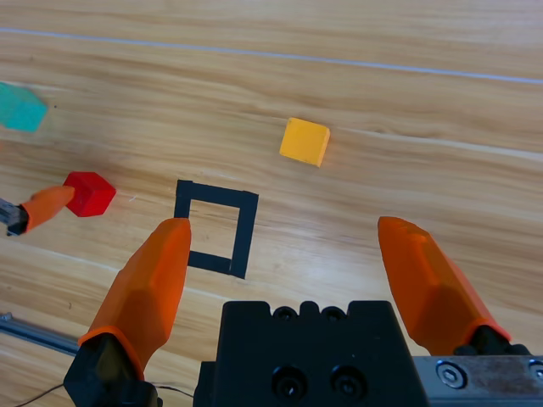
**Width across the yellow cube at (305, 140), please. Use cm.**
4.3 cm

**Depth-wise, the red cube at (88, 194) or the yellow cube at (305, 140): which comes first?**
The yellow cube

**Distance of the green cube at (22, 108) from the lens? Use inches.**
16.0 in

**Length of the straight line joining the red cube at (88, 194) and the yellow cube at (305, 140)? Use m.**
0.258 m

